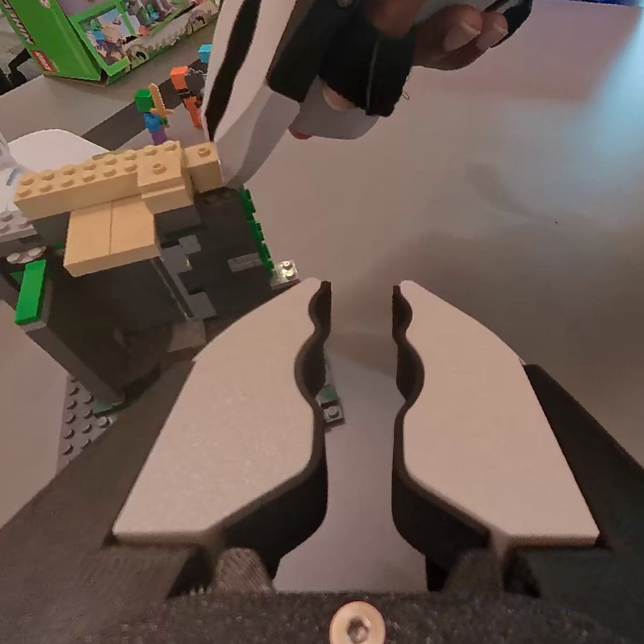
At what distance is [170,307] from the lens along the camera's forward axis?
245mm

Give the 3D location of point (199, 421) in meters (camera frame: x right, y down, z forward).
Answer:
(-0.020, 0.017, 0.082)

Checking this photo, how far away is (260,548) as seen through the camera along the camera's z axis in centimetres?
7.0

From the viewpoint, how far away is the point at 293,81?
15.3 cm

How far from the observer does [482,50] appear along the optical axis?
0.19m

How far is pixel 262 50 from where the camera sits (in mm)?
156

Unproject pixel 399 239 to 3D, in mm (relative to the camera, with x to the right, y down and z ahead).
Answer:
(51, -52, 282)

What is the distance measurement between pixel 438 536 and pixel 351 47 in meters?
0.15

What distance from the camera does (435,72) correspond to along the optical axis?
41.2 cm

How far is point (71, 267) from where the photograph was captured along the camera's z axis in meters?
0.18

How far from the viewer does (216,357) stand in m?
0.10

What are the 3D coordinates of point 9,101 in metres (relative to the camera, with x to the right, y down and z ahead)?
(-0.300, -0.216, 0.479)

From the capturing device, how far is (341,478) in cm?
19.7
